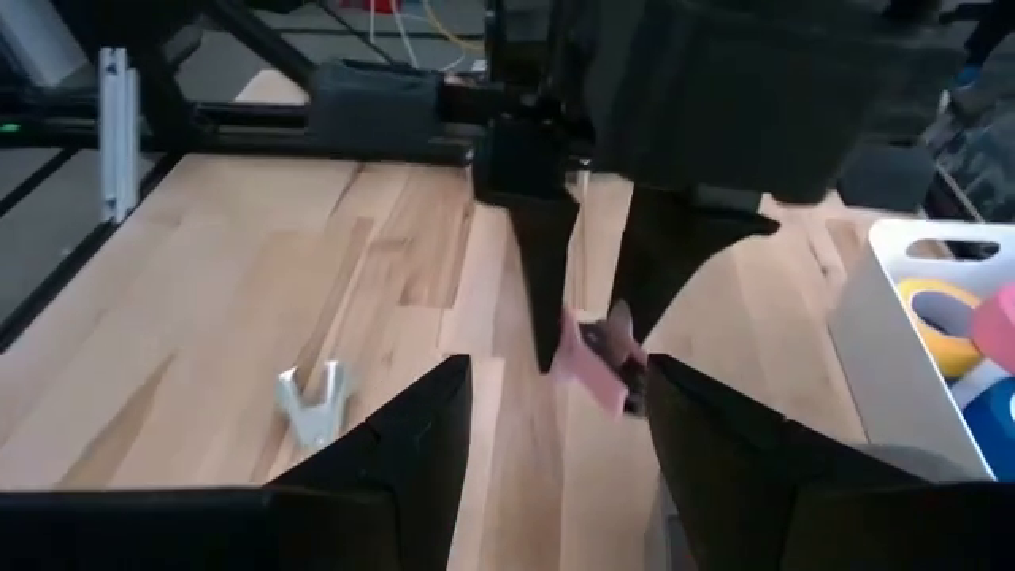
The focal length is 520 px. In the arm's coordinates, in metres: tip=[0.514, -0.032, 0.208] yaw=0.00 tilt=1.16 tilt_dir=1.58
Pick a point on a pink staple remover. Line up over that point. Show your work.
Pink staple remover: pixel (600, 357)
Where the gripper would land: below the picture
Offset right in the picture: about 0.015 m
Offset up in the picture: about 0.037 m
Picture right, in the arm's axes = (cos(yaw), sin(yaw)) = (cos(0.00), sin(0.00)) = (1.000, 0.000)
Picture up, in the arm's axes = (-sin(yaw), cos(yaw)) = (0.000, 1.000)
Move = offset right * picture right + offset up * picture up = 0.015 * (1.000, 0.000) + 0.037 * (0.000, 1.000) = (0.015, 0.037) m
Target = tip + move = (0.514, -0.032) + (0.015, 0.037) = (0.529, 0.005) m
Distance to move = sqrt(0.015^2 + 0.037^2) = 0.040 m
Lined up to begin with (within 0.02 m)? 0.040 >= 0.02, so no
